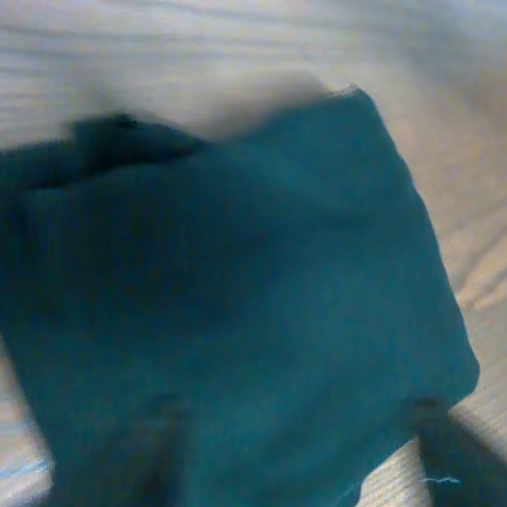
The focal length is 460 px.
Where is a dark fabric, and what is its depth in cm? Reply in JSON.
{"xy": [214, 273], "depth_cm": 22.7}
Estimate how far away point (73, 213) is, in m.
0.212
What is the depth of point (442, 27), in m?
0.381
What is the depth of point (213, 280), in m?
0.226
